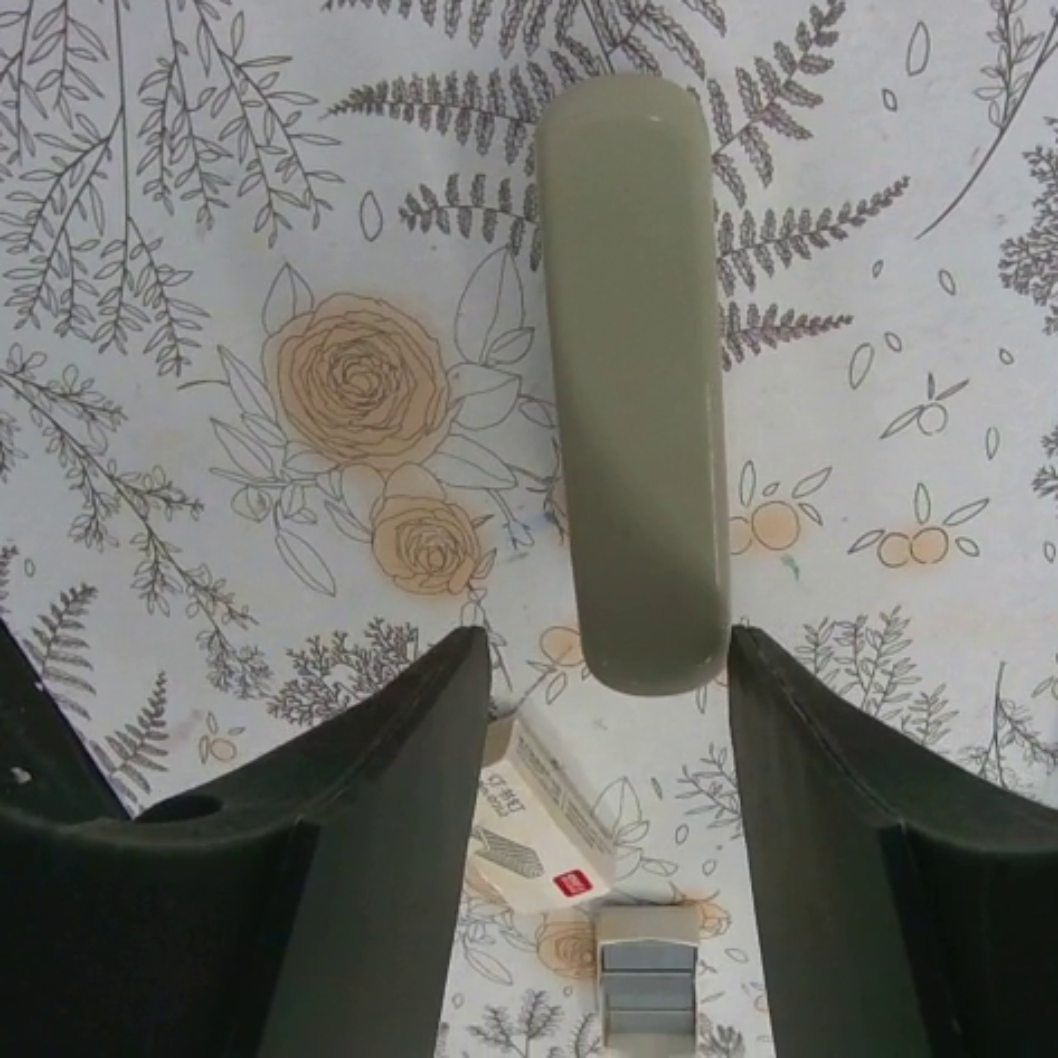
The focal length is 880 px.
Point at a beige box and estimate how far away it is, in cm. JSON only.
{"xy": [549, 824], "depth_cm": 22.5}
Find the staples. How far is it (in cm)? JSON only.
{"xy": [645, 980], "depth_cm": 26.2}
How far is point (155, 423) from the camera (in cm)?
19.7
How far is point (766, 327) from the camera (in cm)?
18.4
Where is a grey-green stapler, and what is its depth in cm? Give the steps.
Pixel: (627, 320)
Edges: (618, 74), (651, 695)
Size in the image = sqrt((651 - 618)^2 + (695 - 74)^2) = 622 px
Physical size: about 10.5 cm
Distance = focal length * physical size / size in the image = 880 * 10.5 / 622 = 14.9 cm
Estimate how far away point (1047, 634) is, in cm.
21.6
